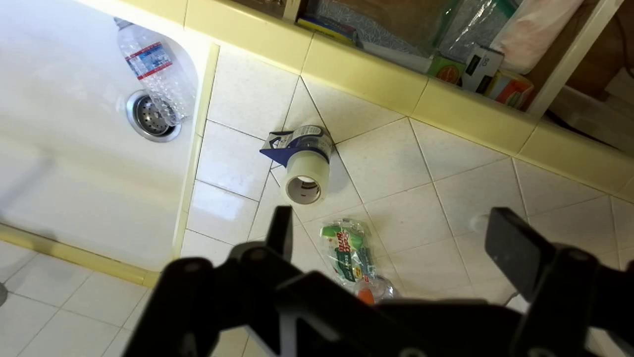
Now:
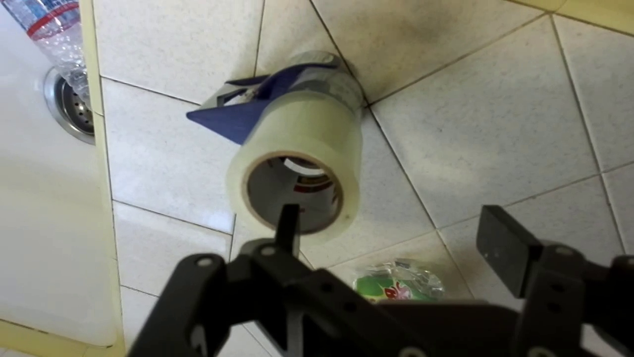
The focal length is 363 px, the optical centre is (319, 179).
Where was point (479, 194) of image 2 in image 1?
[382, 187]
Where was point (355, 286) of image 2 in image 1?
[323, 231]
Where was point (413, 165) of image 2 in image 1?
[353, 172]
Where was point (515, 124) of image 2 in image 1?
[396, 158]
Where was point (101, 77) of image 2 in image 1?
[207, 119]
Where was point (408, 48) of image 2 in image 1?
[352, 123]
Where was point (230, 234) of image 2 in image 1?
[258, 201]
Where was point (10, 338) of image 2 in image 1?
[97, 264]
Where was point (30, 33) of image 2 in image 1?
[140, 77]
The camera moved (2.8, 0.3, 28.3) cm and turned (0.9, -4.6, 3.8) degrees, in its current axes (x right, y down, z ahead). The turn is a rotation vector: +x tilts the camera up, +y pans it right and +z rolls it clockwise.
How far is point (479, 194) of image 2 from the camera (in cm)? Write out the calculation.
Match in image 1: (382, 187)
Lens distortion: small
Corrected for the turn = (382, 187) rotated by (-0.9, 4.6, -3.8) degrees = (413, 188)
Shift in x = 413 − 479 = -66 px
Pixels from centre = 413 − 319 = 94 px
Depth = (focal length × move right − pixels from centre × move ahead) ÷ shift = (363 × 2.8 − 94 × 28.3) ÷ (-66) = (1016.4 − 2660.2) ÷ (-66) = -1643.8 ÷ (-66) = 24.9 cm
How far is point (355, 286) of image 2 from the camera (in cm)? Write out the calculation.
Match in image 1: (323, 231)
Lens distortion: small
Corrected for the turn = (323, 231) rotated by (-0.9, 4.6, -3.8) degrees = (356, 236)
Shift in y = 236 − 286 = -50 px
Pixels from centre = 236 − 179 = 57 px
Depth = (focal length × move down − pixels from centre × move ahead) ÷ shift = (363 × 0.3 − 57 × 28.3) ÷ (-50) = (108.9 − 1613.1) ÷ (-50) = -1504.2 ÷ (-50) = 30.1 cm
